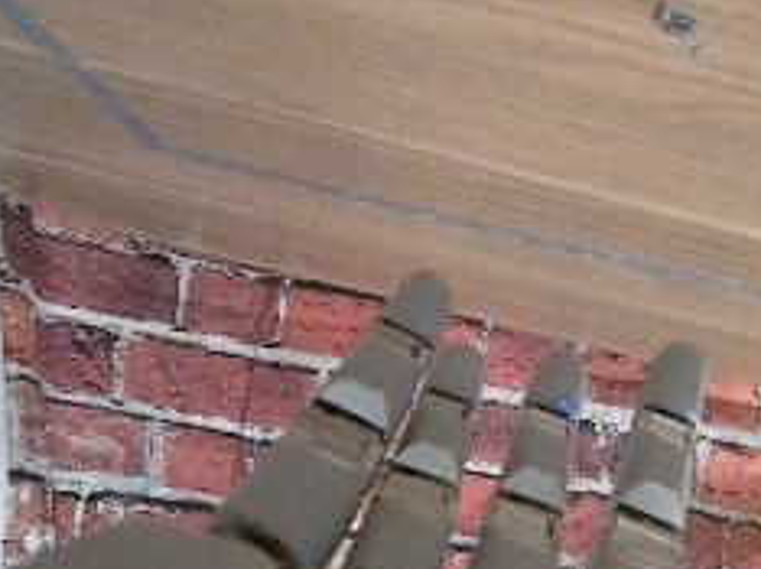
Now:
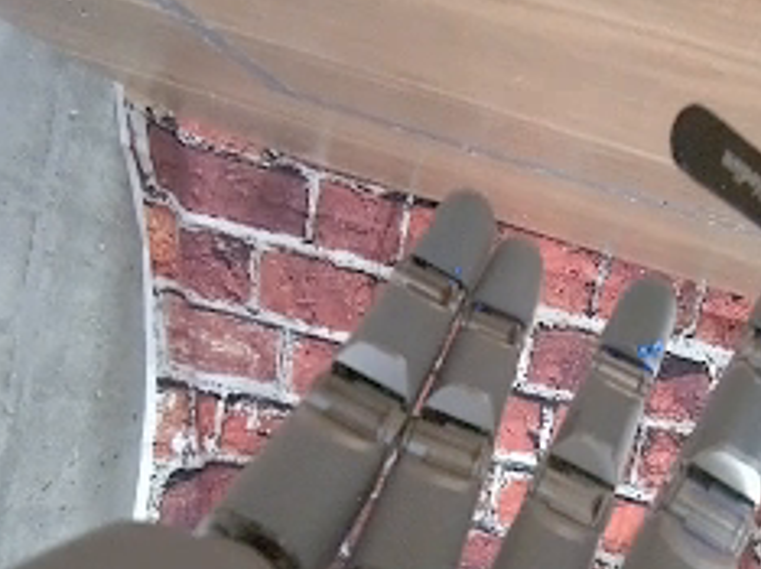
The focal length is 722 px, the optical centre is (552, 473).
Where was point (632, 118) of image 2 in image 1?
[514, 128]
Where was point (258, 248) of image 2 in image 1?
[123, 337]
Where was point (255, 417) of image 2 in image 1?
[120, 515]
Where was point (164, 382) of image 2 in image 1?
[16, 474]
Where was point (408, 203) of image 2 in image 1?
[284, 285]
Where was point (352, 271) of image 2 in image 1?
[228, 355]
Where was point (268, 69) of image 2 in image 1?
[144, 120]
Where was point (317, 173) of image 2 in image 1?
[187, 261]
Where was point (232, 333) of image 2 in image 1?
[94, 427]
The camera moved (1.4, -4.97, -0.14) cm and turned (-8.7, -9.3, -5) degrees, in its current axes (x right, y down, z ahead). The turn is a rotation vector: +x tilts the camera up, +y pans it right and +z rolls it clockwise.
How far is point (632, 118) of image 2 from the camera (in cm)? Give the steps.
In image 1: (514, 128)
Lens distortion: small, but non-square pixels can throw off triangulation
Depth ≈ 27.5 cm
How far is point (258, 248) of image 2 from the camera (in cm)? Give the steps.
In image 1: (123, 337)
Lens distortion: small, but non-square pixels can throw off triangulation
Depth ≈ 70.5 cm
